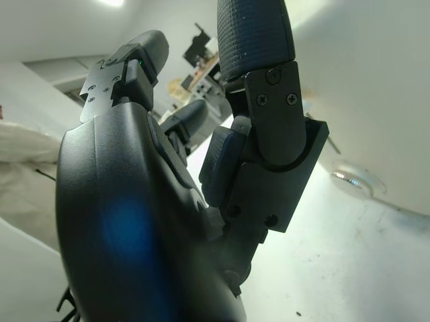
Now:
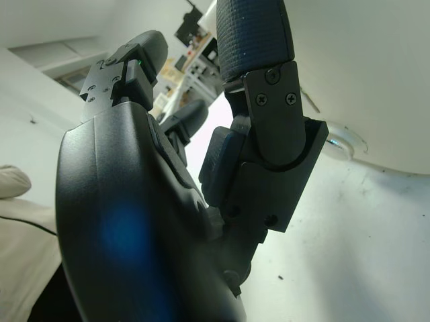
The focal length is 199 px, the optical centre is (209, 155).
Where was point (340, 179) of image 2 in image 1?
[357, 215]
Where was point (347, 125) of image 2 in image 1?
[367, 168]
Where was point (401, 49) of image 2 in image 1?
[425, 116]
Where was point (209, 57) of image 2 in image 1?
[215, 77]
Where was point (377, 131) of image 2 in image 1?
[397, 177]
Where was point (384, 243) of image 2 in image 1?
[403, 283]
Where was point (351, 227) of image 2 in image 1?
[370, 265]
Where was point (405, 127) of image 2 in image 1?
[424, 176]
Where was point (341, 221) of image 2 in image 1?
[360, 258]
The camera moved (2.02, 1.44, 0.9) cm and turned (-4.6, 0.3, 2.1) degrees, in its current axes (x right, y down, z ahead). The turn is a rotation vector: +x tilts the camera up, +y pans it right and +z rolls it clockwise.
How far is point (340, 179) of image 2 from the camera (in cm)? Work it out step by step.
Match in image 1: (357, 215)
Lens distortion: small
With the camera's turn undone = (357, 215) rotated by (4.6, -0.3, -2.1) degrees = (354, 192)
Parallax in x = 354 - 340 = 14 px
Pixels from centre = 354 - 209 = 145 px
Depth = (focal length * move right - pixels from centre * move ahead) / parallax = (199 * 2.02 - 145 * 0.9) / 14 = (401.98 - 130.5) / 14 = 271.48 / 14 = 19.4 cm
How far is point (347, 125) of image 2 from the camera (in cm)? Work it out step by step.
Match in image 1: (367, 168)
Lens distortion: small
With the camera's turn undone = (367, 168) rotated by (4.6, -0.3, -2.1) degrees = (365, 146)
Parallax in y = 146 - 125 = 21 px
Pixels from centre = 146 - 155 = -9 px
Depth = (focal length * move down - pixels from centre * move ahead) / parallax = (199 * 1.44 - (-9) * 0.9) / 21 = (286.56 - (-8.1)) / 21 = 294.66 / 21 = 14.0 cm
